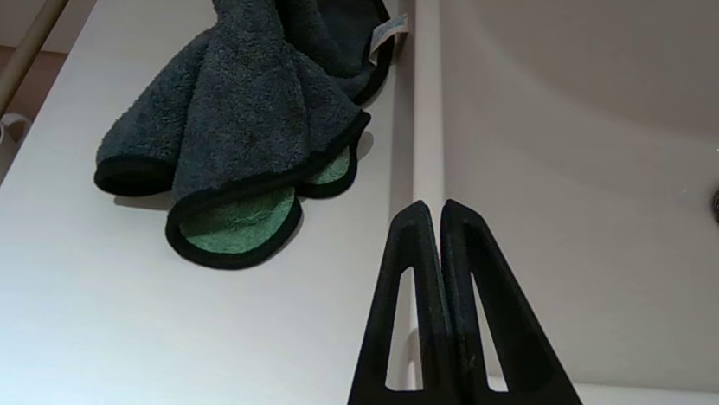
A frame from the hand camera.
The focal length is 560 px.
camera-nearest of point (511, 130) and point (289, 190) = point (289, 190)
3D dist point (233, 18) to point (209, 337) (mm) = 167
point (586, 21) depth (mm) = 452
